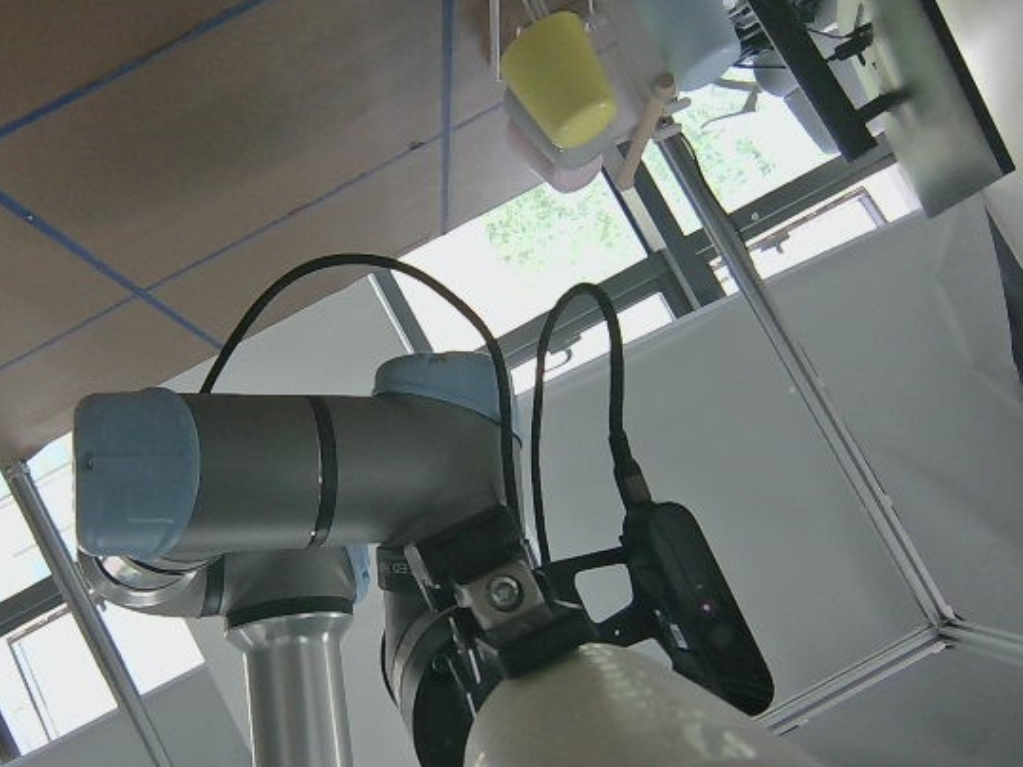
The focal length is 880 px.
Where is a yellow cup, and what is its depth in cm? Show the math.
Pixel: (553, 71)
Edge pixels: (531, 28), (588, 142)
Apparent span = √((588 − 531)² + (142 − 28)²) = 127 px
Real span ≈ 9.9 cm
Depth = focal length × real span / apparent span = 880 × 9.9 / 127 = 68.6 cm
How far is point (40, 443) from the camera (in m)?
1.376
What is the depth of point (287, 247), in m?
1.114
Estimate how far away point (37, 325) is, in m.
0.946
